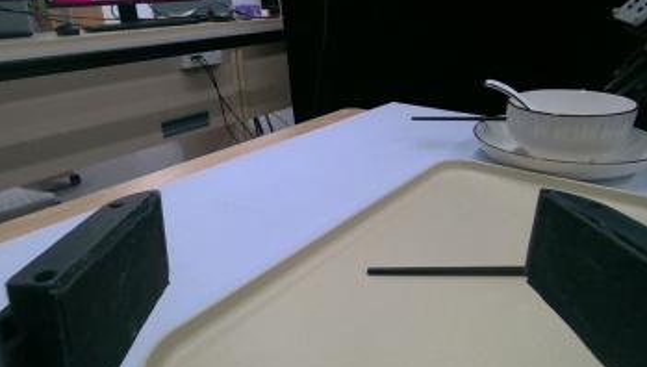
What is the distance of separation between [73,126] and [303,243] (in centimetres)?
123.5

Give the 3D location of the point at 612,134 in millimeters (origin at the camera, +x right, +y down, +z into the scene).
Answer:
(265, -45, 381)

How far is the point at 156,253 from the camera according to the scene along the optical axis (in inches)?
3.51

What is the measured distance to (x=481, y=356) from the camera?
21.4 centimetres

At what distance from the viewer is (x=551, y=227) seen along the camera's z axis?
0.289 ft

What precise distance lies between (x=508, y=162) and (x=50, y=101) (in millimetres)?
1293

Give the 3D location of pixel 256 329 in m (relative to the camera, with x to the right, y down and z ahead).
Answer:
(-0.040, 0.086, 0.235)

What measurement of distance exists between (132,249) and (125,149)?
1.46 meters

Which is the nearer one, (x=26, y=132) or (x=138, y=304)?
(x=138, y=304)

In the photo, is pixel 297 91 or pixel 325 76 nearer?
pixel 325 76

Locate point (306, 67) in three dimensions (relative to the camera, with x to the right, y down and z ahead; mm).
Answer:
(-61, -414, 1430)

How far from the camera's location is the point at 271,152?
1.715ft

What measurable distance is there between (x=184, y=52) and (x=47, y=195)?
884mm

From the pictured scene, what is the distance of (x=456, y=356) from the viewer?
0.21m

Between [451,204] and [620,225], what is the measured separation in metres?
0.30

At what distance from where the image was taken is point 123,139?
136.1 centimetres

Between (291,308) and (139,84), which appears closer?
(291,308)

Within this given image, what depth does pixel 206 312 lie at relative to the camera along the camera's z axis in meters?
0.23

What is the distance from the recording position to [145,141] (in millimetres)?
1418

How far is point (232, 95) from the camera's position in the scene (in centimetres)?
158.3

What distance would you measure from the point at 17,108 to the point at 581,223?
4.695ft

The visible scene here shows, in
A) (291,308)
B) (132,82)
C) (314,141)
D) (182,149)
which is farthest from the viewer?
(182,149)

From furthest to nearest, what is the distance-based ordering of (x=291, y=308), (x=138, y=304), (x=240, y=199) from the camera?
(x=240, y=199) > (x=291, y=308) > (x=138, y=304)
